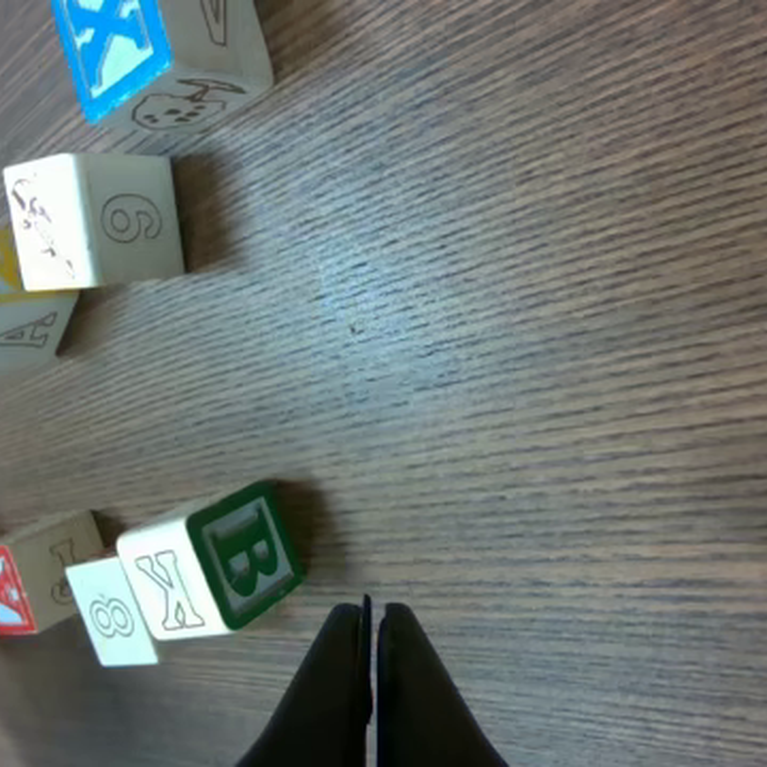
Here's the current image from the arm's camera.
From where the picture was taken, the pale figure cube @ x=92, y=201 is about 15.6 centimeters away.
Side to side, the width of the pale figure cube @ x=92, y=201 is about 3.8 centimeters.
